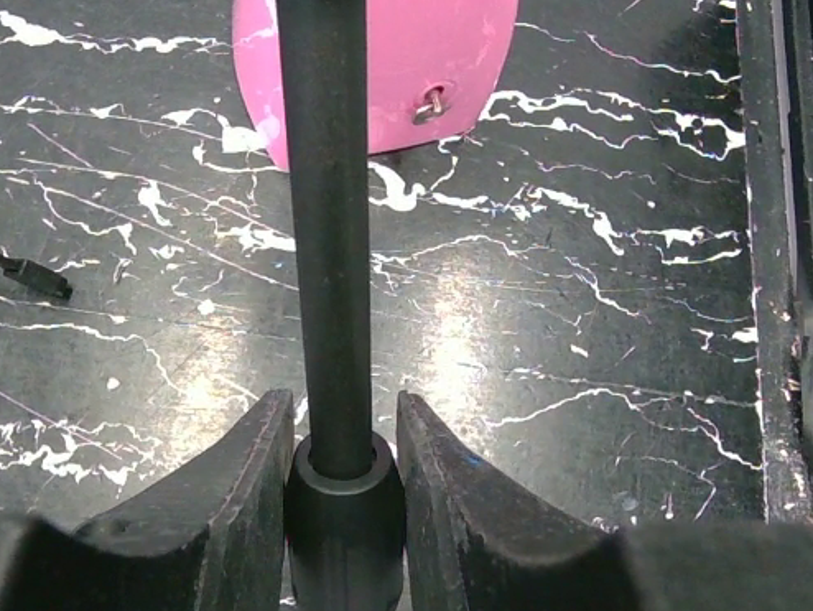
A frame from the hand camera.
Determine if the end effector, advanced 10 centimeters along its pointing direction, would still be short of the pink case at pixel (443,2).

yep

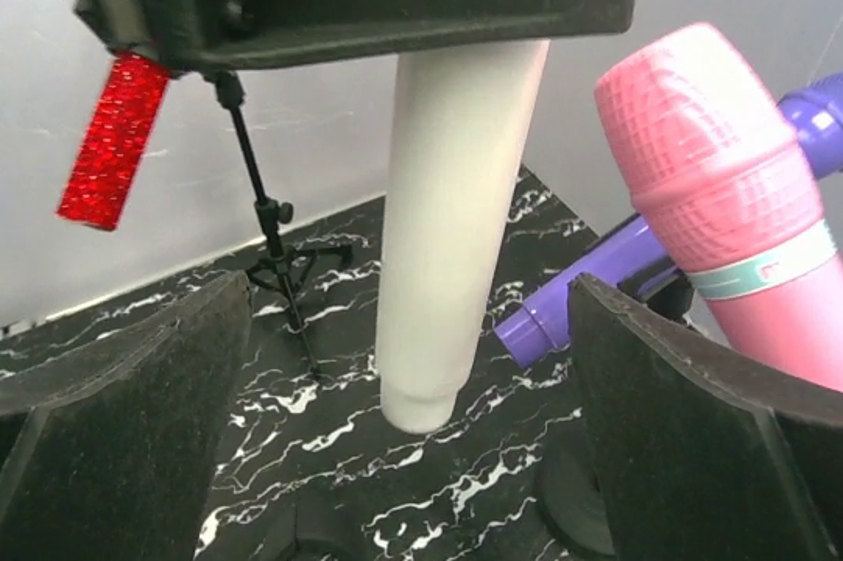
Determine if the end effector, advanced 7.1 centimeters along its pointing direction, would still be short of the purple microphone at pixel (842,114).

yep

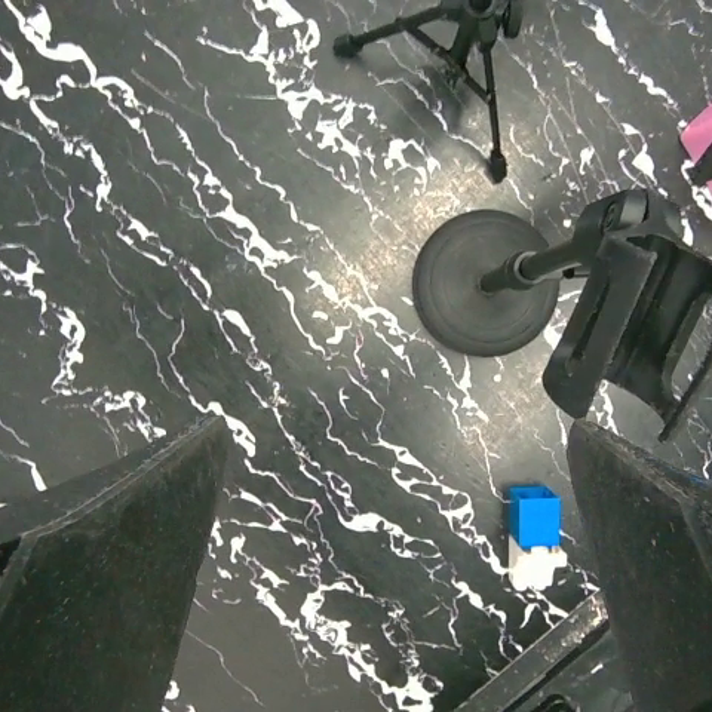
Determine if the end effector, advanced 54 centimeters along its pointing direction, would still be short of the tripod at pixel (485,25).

nope

